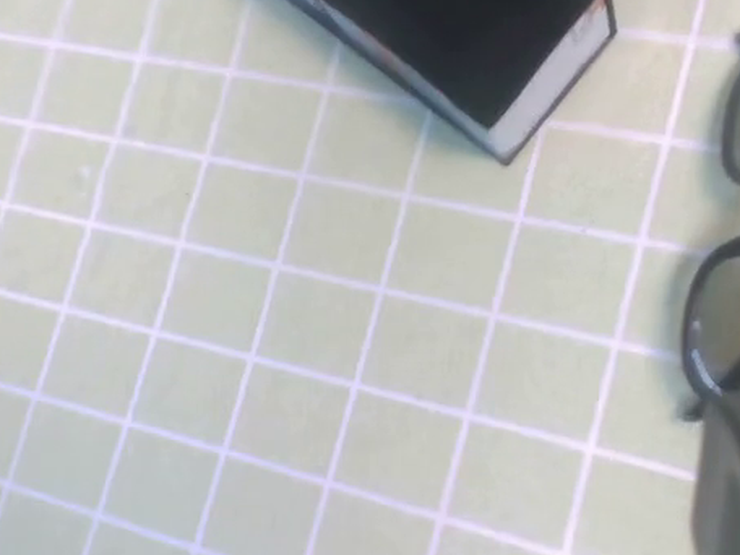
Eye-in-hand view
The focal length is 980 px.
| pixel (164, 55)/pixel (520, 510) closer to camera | Pixel (520, 510). |
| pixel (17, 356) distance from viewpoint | 462 mm. |
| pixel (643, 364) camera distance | 371 mm. |
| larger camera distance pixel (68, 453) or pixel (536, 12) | Pixel (68, 453). |
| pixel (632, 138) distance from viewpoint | 391 mm. |
